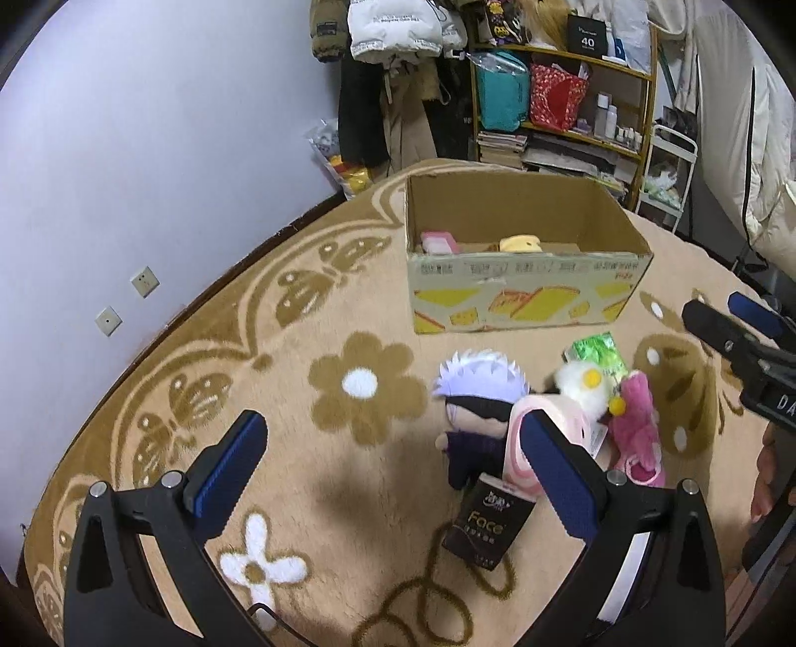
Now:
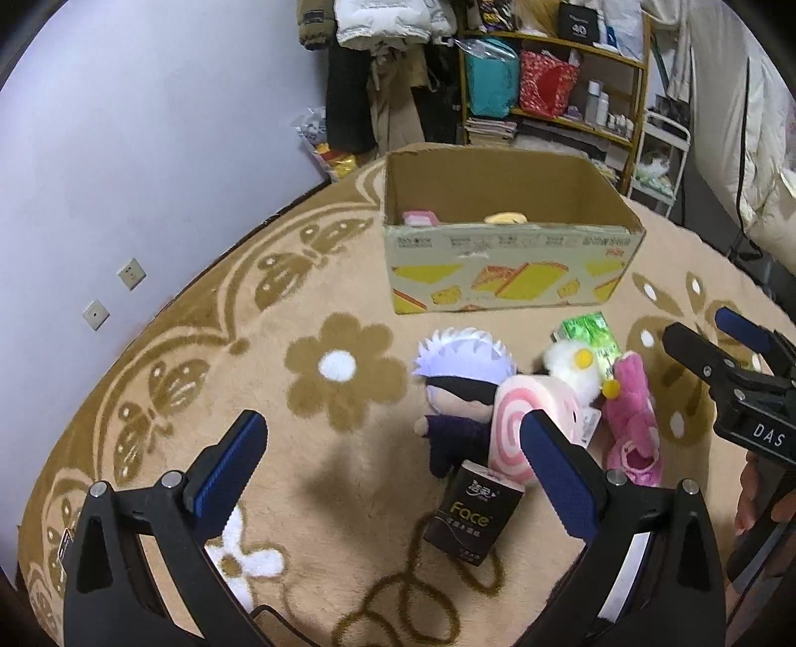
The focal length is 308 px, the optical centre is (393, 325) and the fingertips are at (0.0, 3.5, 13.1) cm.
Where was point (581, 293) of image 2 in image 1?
[591, 314]
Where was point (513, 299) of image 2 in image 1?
[527, 320]
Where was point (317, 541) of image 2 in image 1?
[339, 549]
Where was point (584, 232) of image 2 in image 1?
[595, 258]
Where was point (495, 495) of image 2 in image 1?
[509, 505]
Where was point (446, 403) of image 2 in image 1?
[465, 420]
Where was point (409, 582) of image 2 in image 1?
[427, 586]
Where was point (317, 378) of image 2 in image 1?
[340, 396]
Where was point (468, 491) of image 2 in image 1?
[485, 501]
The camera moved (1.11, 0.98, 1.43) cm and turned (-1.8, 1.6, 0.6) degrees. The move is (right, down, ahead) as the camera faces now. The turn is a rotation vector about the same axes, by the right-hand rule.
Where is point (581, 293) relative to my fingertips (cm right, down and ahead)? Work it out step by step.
Same point in image 1: (591, 314)
Lens distortion: too large to triangulate
Estimated depth: about 27.7 cm
Right of the camera: about 19.6 cm
Down from the camera: about -3.3 cm
Offset = (right, down, depth) - fingertips = (19.6, -3.3, 27.7) - (0.0, 3.5, 13.1) = (19.6, -6.8, 14.6) cm
Is that point where the fingertips would close? no
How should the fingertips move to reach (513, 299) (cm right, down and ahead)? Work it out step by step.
Same point in image 1: (527, 320)
Lens distortion: too large to triangulate
Estimated depth: about 28.6 cm
Right of the camera: about 11.8 cm
Down from the camera: about -2.5 cm
Offset = (right, down, depth) - fingertips = (11.8, -2.5, 28.6) - (0.0, 3.5, 13.1) = (11.8, -6.0, 15.5) cm
Is that point where the fingertips would close? no
